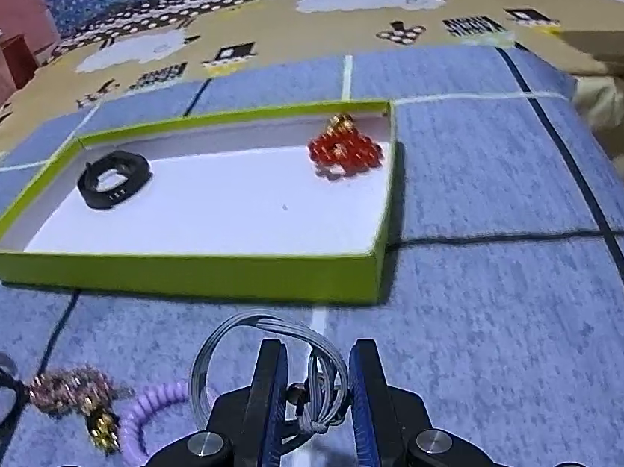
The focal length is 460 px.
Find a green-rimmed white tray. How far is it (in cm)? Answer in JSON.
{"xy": [198, 273], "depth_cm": 22.3}
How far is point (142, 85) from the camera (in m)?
0.733
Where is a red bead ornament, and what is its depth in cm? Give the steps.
Location: (345, 150)
Edge pixels: (321, 132), (363, 173)
Span in pixels = √((363 - 321)² + (173 - 132)²) = 59 px
Real span ≈ 4.0 cm
Distance = focal length · real span / span in pixels = 460 · 4.0 / 59 = 31.2 cm
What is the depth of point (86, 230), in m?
0.310
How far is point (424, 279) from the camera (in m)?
0.221
